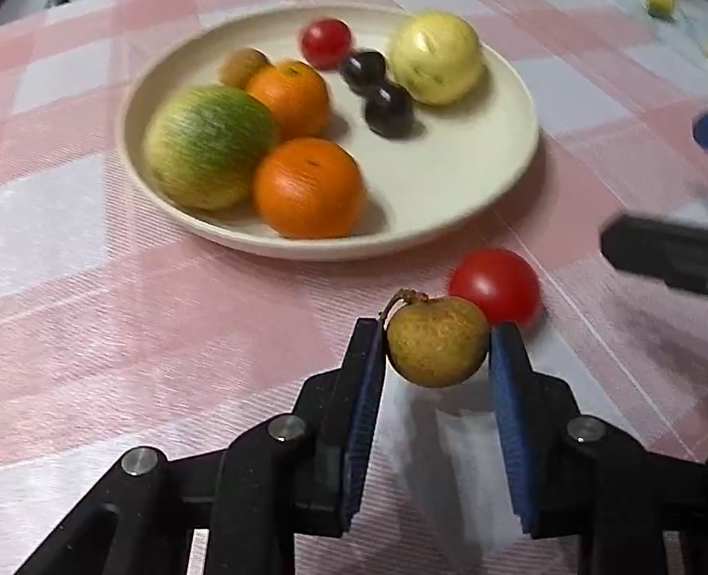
Question: Give me the range from the camera to the red cherry tomato @ (495, 286).
Answer: That's 14.8cm.

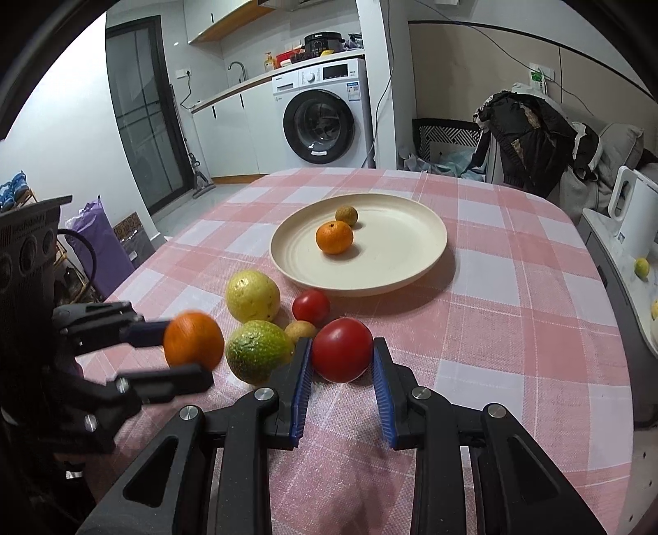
Question: Give me the range from the camera to the tablecloth @ (514, 329).
Answer: That's 17.8cm.

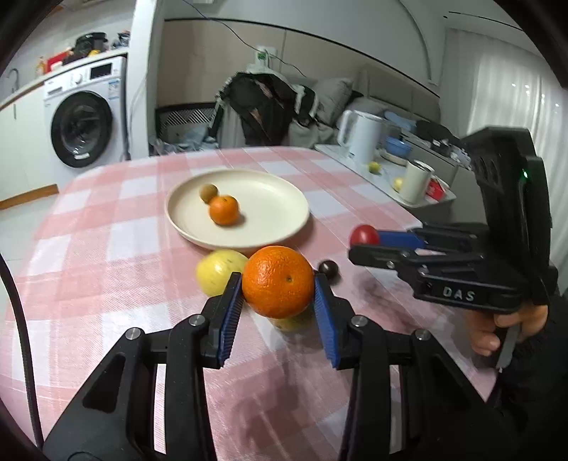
Question: Give me the range from the camera to the large orange @ (276, 286).
Answer: That's 9.6cm.

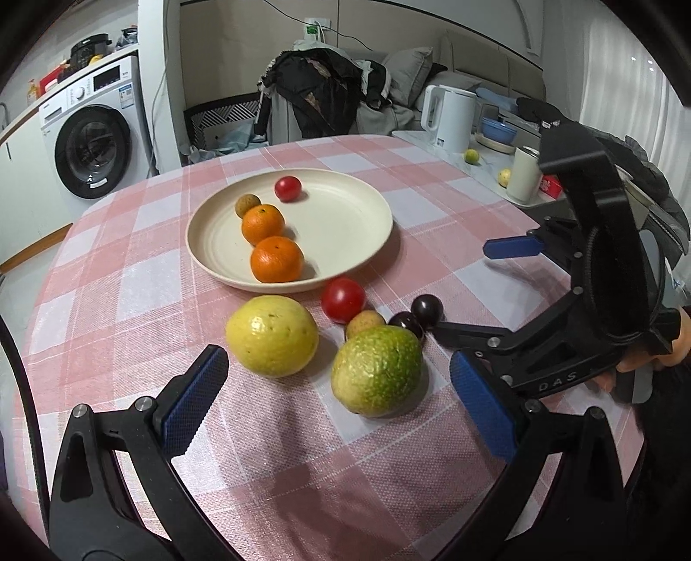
Question: Give me the range from the camera to the yellow fruit @ (272, 335).
Answer: That's 12.6cm.

